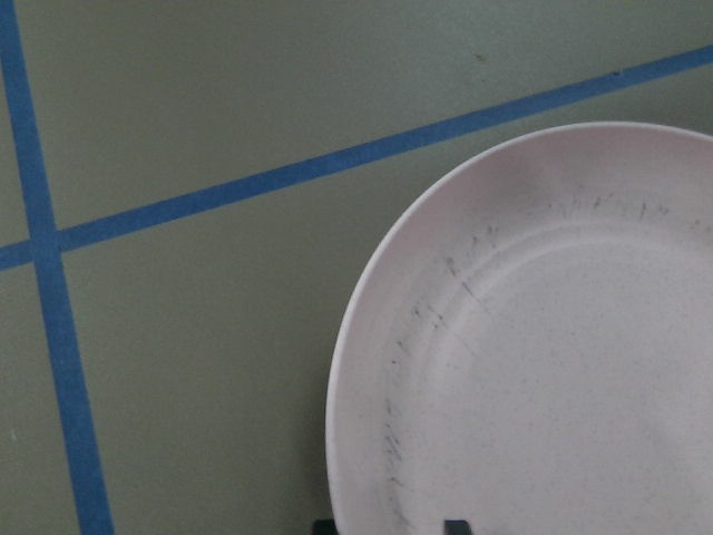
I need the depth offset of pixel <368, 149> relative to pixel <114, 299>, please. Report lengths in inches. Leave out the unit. 1.2
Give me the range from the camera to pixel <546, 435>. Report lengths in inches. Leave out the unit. 7.1
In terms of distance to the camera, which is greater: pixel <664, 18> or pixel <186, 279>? pixel <664, 18>
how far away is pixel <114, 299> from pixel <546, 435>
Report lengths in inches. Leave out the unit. 6.5
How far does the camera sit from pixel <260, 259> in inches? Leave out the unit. 8.1
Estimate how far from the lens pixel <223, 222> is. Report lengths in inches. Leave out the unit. 8.2
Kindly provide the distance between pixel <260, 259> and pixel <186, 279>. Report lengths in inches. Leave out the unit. 1.1
